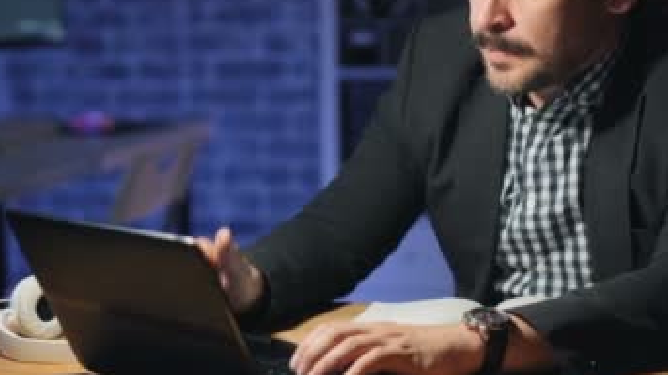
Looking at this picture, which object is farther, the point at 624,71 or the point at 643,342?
the point at 624,71

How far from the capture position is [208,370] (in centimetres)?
139

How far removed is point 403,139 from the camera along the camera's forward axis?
6.82ft

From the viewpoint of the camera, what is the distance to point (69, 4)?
5.78 metres

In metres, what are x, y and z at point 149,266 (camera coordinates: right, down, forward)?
(-0.17, 0.07, 1.34)

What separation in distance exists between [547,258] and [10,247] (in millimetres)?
4143

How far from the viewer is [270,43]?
559 cm

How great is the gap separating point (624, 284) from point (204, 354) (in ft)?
1.71

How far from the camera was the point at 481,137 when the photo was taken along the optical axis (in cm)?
200

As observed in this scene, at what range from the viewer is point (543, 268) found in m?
1.98

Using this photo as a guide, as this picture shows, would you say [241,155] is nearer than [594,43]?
No

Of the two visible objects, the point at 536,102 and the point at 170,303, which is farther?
the point at 536,102

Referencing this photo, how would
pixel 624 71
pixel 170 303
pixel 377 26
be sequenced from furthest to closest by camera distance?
pixel 377 26 > pixel 624 71 > pixel 170 303

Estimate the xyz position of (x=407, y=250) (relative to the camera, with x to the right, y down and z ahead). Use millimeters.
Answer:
(246, 212, 4863)

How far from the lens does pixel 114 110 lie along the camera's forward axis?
578 centimetres

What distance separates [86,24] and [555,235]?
4069mm

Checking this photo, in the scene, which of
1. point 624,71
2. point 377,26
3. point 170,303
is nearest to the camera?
point 170,303

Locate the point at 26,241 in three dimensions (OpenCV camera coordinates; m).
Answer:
(-0.32, 0.06, 1.51)

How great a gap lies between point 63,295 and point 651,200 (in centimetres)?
77

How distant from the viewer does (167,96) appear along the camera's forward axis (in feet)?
18.8

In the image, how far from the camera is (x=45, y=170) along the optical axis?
3.59 m

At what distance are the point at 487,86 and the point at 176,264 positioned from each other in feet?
2.77

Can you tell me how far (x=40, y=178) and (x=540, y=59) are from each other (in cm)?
194
